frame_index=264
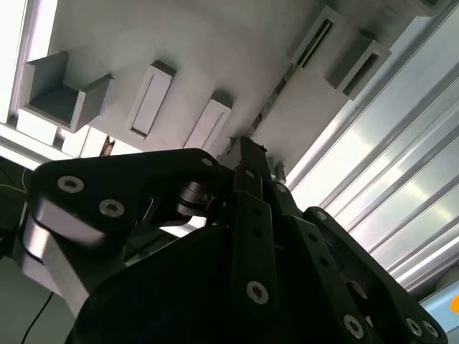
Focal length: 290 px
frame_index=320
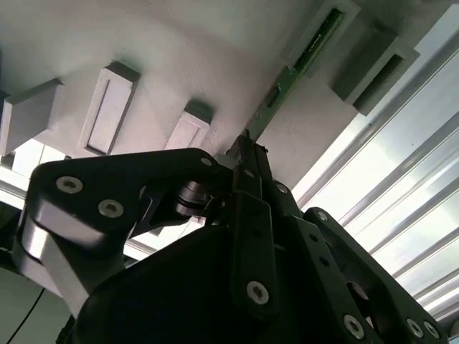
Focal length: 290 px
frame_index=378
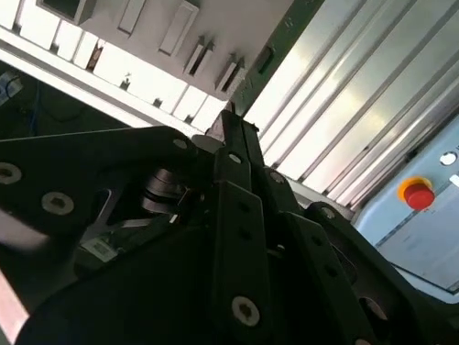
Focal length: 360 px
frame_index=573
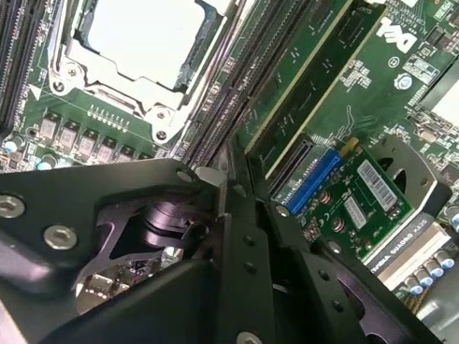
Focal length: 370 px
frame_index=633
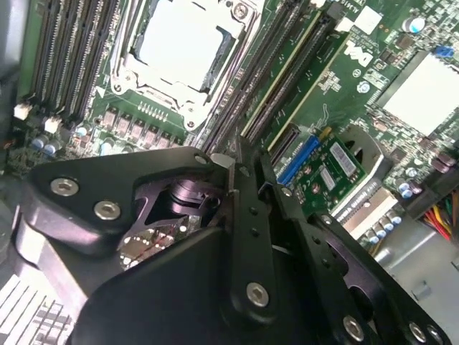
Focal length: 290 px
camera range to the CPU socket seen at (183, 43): 175 millimeters
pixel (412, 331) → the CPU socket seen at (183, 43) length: 176 millimeters
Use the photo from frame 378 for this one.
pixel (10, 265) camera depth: 68 millimeters
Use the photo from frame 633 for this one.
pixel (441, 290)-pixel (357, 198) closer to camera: Pixel (357, 198)
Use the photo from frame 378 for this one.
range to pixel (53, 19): 340 millimeters
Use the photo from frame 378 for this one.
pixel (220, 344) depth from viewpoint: 63 millimeters
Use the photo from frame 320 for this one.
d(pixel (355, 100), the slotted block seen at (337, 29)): 38 millimeters
